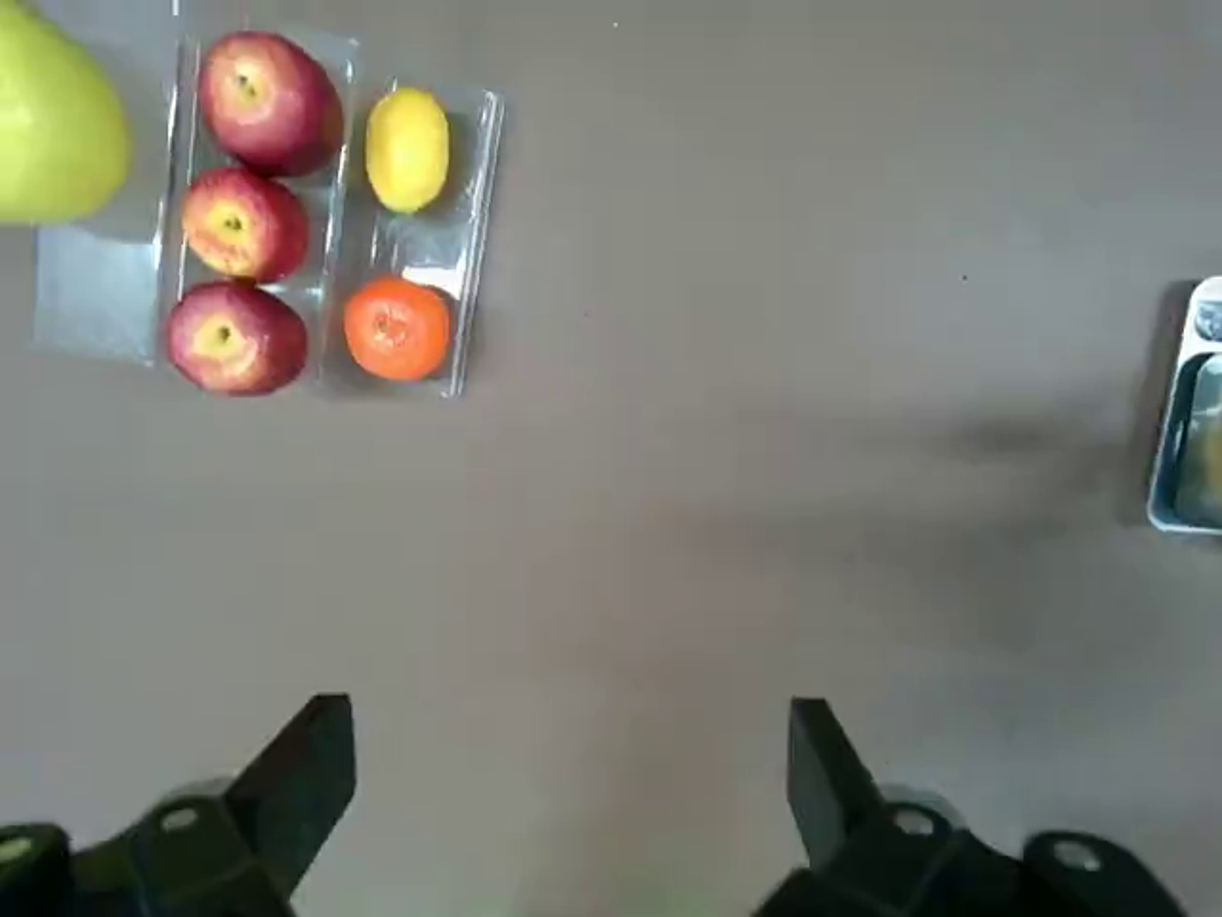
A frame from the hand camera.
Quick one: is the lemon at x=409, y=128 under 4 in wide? yes
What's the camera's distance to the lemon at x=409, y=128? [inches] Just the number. 19.7
